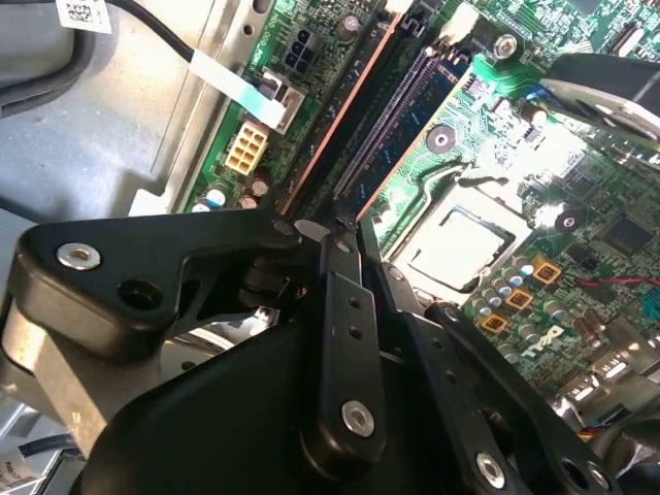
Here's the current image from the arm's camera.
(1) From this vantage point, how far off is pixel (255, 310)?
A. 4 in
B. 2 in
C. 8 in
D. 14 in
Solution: A. 4 in
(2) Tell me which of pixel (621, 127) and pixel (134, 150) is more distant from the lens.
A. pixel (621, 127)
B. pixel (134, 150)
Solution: B. pixel (134, 150)
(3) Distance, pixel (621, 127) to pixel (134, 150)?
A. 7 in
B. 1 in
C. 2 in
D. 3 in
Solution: A. 7 in
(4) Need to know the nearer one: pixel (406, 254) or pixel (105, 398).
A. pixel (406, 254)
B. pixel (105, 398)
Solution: B. pixel (105, 398)
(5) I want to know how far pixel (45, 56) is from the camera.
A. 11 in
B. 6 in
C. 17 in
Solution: B. 6 in
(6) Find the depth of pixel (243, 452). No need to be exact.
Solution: 2 in.
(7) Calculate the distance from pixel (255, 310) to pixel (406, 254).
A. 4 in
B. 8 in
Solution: A. 4 in
